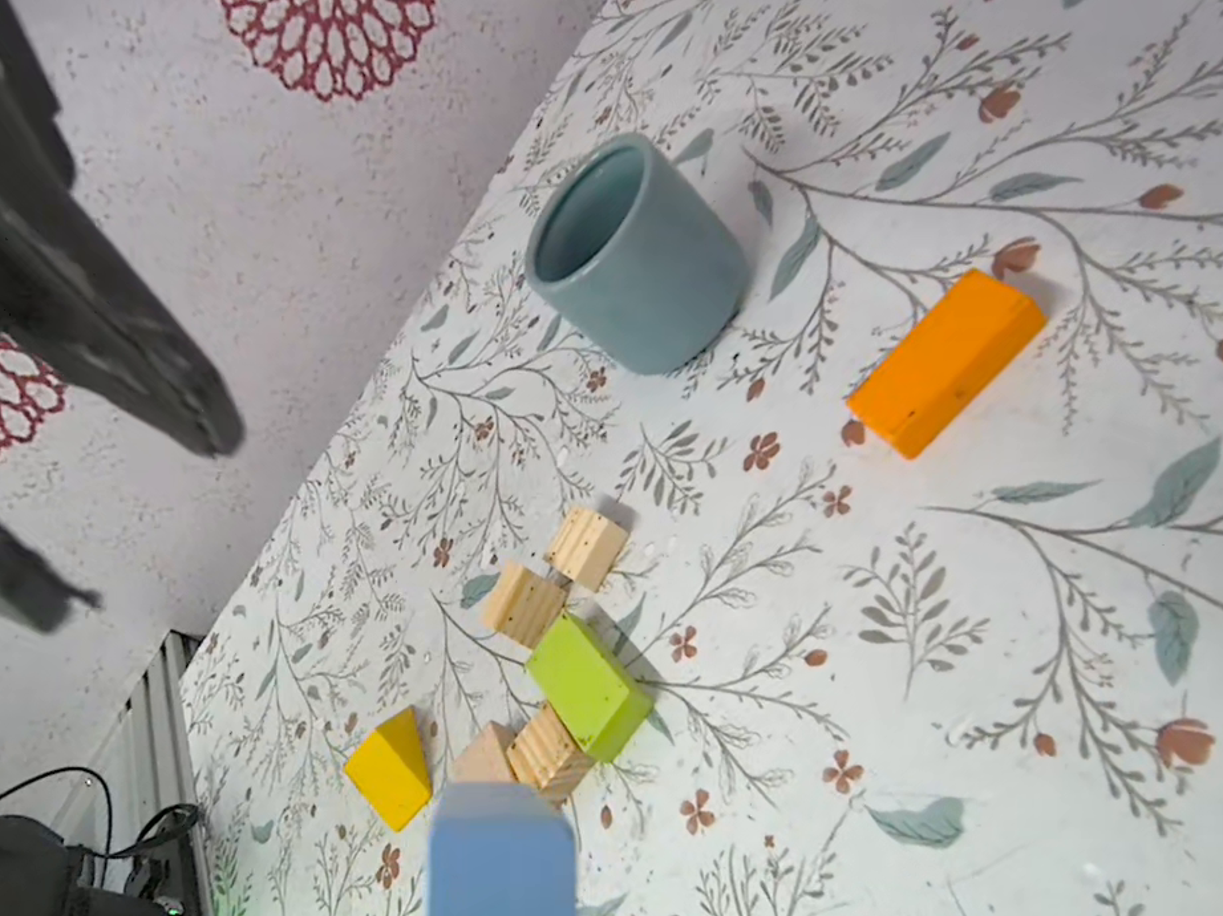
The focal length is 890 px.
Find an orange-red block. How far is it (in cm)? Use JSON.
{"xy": [983, 319], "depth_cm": 29.1}
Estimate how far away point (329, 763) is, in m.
0.507
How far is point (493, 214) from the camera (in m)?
0.642
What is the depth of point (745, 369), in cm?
38.5
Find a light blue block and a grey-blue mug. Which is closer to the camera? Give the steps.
Light blue block: at (505, 878), depth ≈ 8.6 cm
Grey-blue mug: at (638, 263), depth ≈ 37.0 cm
Depths: 8.6 < 37.0
Closer: light blue block
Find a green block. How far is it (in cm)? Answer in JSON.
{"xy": [594, 694], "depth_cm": 35.3}
